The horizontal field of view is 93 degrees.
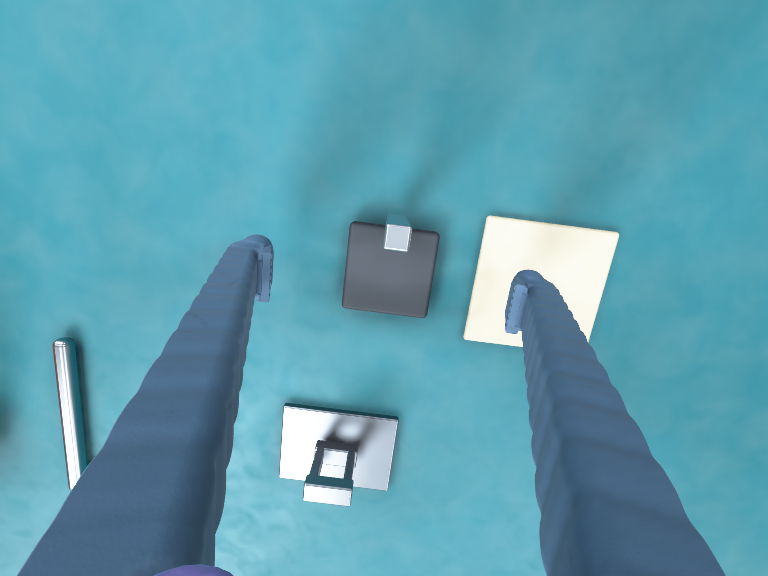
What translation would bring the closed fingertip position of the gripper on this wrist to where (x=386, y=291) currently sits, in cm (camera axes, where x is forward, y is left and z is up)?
(2.8, 0.4, -1.0)

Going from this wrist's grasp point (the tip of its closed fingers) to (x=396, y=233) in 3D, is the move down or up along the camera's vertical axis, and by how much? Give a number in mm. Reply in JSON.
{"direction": "up", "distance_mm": 26}

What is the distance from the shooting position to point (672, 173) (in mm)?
317

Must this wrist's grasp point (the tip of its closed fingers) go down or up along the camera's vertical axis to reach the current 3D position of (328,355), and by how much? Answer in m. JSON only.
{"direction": "down", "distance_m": 0.074}

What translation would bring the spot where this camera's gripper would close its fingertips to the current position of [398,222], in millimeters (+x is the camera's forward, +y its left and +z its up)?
(-71, -3, 35)

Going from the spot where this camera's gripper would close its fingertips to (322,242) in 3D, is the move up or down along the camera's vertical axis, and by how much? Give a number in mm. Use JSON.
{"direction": "up", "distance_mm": 36}

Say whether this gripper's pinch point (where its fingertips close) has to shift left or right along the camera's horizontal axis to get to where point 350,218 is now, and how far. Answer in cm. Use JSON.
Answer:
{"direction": "left", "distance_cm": 3.6}

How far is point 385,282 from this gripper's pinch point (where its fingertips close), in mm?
26

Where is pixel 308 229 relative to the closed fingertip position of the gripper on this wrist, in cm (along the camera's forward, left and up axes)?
(3.3, 7.5, 4.7)

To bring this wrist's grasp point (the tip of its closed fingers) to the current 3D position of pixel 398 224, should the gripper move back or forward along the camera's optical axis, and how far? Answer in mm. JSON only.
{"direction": "back", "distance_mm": 85}

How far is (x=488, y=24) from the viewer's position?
0.292 m

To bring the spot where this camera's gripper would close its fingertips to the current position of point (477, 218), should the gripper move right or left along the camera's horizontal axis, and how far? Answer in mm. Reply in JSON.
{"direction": "right", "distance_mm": 79}

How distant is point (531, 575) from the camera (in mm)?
434

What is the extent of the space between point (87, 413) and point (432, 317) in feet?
1.250

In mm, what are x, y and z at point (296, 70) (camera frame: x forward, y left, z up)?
(303, 73, 180)

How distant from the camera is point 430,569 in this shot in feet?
1.427

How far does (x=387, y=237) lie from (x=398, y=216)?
78 mm

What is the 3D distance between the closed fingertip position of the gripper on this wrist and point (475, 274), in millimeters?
90

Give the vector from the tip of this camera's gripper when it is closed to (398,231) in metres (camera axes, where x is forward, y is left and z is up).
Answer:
(-0.085, -0.003, 0.027)
